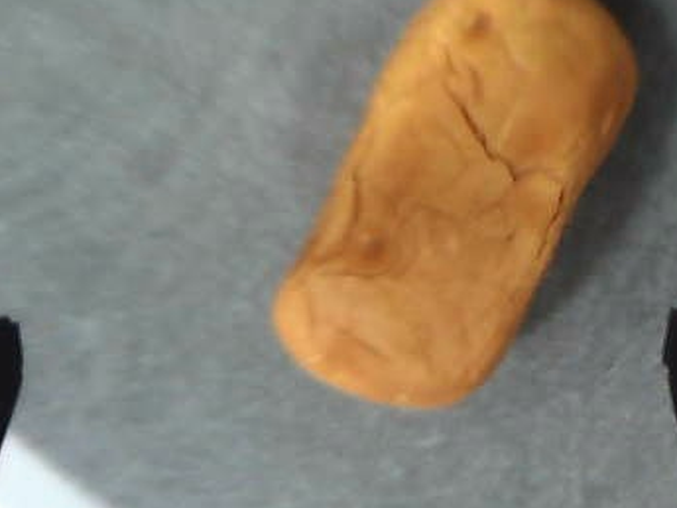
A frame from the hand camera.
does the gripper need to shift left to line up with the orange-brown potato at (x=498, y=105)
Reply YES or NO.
NO

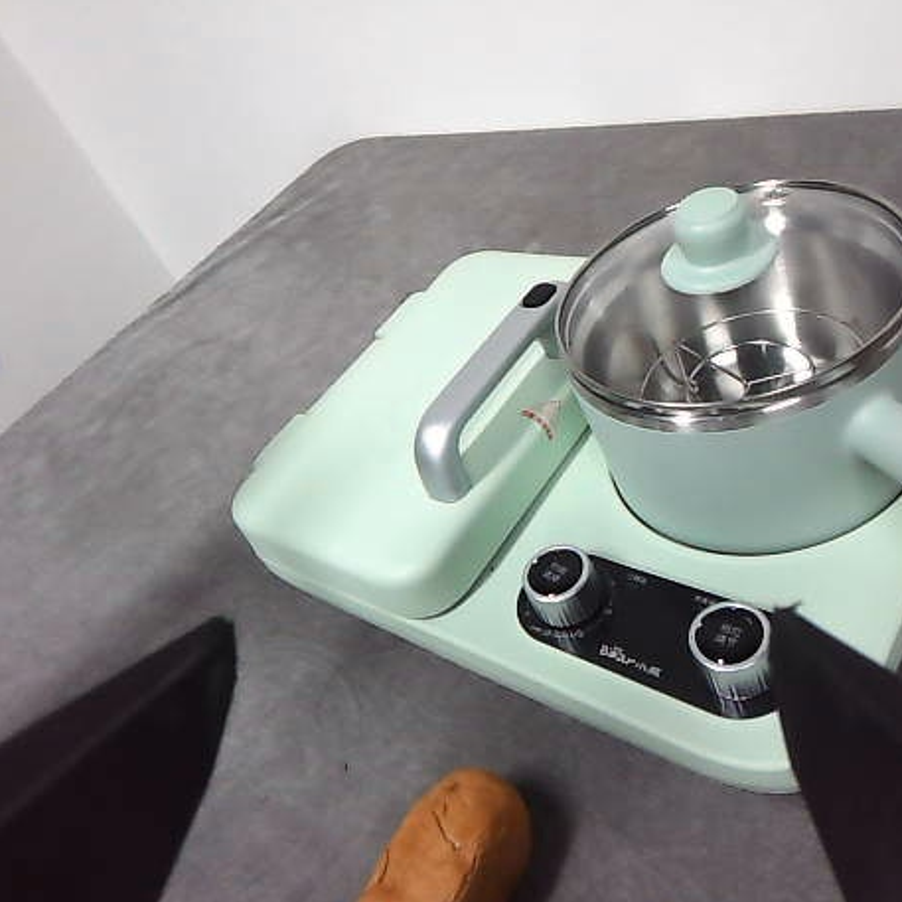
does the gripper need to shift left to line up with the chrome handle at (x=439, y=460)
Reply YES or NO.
YES

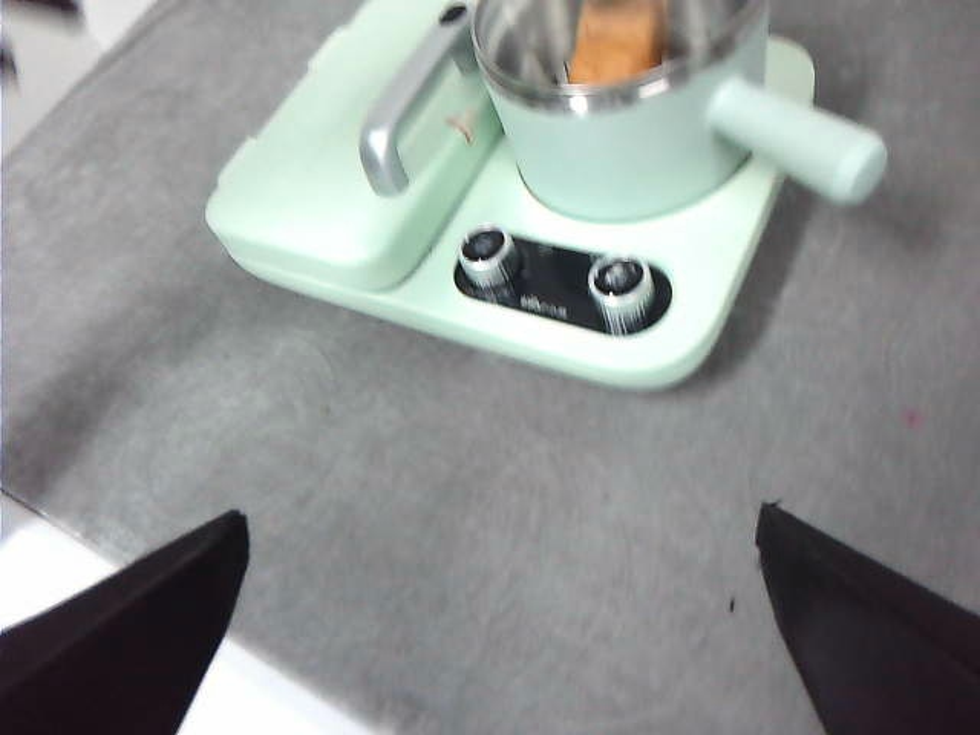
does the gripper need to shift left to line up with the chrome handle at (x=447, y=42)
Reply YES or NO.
YES

